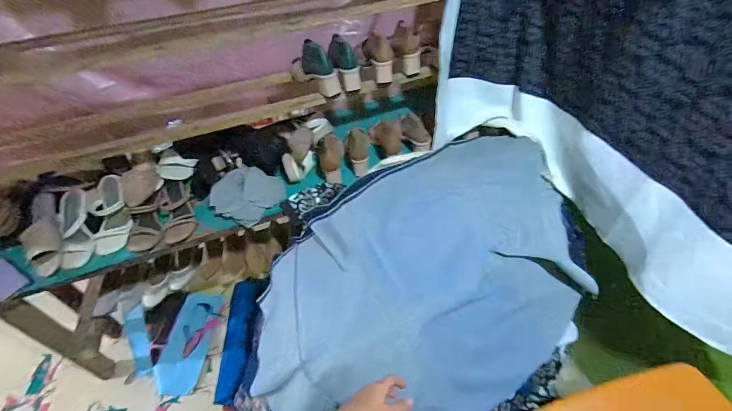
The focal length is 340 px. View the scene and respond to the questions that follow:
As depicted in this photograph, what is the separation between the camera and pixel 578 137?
89.5cm

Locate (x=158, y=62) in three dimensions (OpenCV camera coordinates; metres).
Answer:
(-0.649, -0.452, 1.086)

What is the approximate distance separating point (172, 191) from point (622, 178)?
4.034 ft

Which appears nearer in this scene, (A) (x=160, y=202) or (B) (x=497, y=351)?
(B) (x=497, y=351)

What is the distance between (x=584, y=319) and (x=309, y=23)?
1.382m

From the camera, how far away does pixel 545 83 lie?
0.947 metres

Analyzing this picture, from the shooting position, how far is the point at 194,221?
103.7cm

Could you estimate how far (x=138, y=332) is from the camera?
54.27 inches

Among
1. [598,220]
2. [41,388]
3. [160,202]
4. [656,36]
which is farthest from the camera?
[41,388]

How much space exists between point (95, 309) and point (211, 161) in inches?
26.39

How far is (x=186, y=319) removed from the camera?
55.95 inches

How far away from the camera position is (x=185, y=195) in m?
1.067

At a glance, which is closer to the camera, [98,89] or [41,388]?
[98,89]

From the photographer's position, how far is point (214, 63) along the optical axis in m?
1.135

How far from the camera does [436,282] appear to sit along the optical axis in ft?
2.248

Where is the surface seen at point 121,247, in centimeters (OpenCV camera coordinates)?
(-68.3, 11.9, 97.9)

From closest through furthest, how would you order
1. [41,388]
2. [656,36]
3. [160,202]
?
[656,36]
[160,202]
[41,388]

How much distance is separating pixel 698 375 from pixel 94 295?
157.8cm

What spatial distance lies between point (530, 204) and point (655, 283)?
0.348m

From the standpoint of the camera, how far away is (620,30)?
28.40 inches

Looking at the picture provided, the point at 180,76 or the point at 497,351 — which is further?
the point at 180,76

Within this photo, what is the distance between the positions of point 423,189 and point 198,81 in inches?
33.44

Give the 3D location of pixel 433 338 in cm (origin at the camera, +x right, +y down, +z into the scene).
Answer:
(13.3, 26.0, 66.4)
